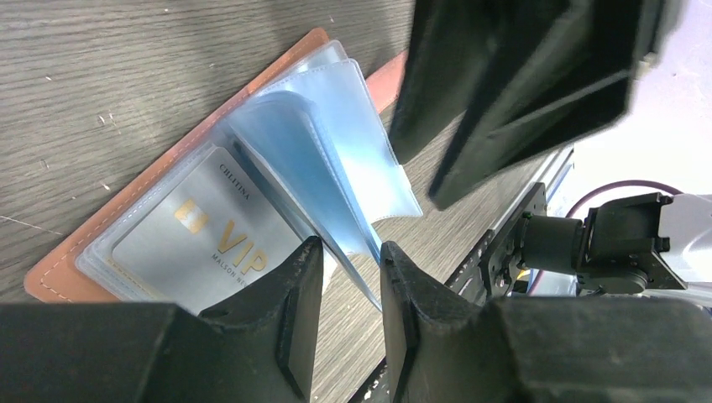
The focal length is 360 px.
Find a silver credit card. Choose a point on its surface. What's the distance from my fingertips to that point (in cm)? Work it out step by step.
Where the fingertips would meet: at (349, 247), depth ≈ 14.9 cm
Silver credit card: at (213, 237), depth ≈ 13.7 cm
Ahead = object depth - fingertip depth = 13.7 - 14.9 = -1.2 cm
Right of the fingertips ≈ -5.1 cm
Down from the fingertips ≈ -0.5 cm
Total distance = sqrt(ahead^2 + right^2 + down^2) = sqrt((-1.2)^2 + (-5.1)^2 + (-0.5)^2) = 5.3 cm
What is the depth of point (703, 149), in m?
0.526
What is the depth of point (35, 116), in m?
0.107
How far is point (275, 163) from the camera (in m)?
0.147
